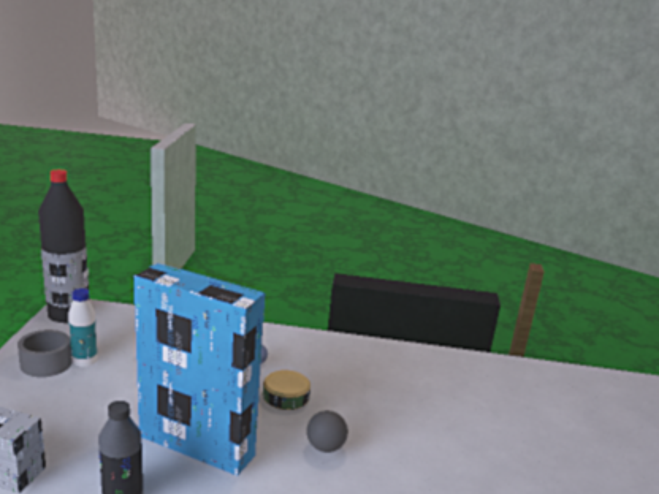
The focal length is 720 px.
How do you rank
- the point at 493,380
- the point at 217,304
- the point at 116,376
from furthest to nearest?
the point at 493,380
the point at 116,376
the point at 217,304

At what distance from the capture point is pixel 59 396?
120.4cm

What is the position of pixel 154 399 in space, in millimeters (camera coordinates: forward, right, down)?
(1083, -271, 237)

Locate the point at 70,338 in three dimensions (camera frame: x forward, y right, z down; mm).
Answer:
(1289, -480, 169)

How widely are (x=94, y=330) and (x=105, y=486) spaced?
0.398 meters

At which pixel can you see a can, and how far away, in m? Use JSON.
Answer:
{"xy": [285, 390], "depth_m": 1.233}

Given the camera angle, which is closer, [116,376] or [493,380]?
[116,376]

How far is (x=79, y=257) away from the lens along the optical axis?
4.631 ft

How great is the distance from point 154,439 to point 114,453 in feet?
0.601

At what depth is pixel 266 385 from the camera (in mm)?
1242

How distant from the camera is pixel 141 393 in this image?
3.576 feet

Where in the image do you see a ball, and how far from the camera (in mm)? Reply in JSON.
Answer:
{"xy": [327, 431], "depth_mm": 1105}

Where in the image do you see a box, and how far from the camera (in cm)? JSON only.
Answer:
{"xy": [198, 364], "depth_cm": 102.2}

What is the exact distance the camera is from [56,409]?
1169mm

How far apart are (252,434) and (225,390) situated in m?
0.108

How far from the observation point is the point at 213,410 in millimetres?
1040

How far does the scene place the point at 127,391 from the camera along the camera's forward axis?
1238 mm

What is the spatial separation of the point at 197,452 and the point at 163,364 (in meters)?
0.151

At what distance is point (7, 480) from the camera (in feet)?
3.193
